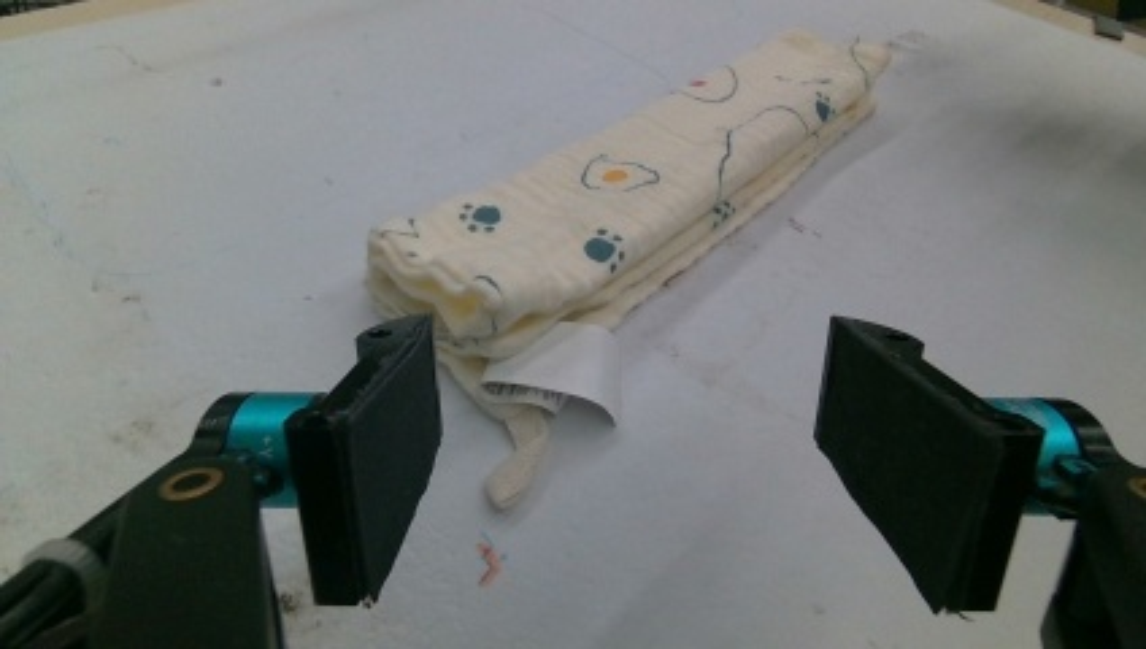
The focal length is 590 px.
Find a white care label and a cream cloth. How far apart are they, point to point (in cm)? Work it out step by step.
White care label: at (566, 366), depth ≈ 17.7 cm
Cream cloth: at (550, 250), depth ≈ 19.0 cm
Offset across the image ≈ 3.7 cm
Depth offset = 19.0 - 17.7 = 1.3 cm
Total distance = √(offset across the image² + depth offset²) = √(3.7² + 1.3²) = 3.9 cm
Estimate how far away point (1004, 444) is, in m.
0.065
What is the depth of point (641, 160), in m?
0.238
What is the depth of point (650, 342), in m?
0.207
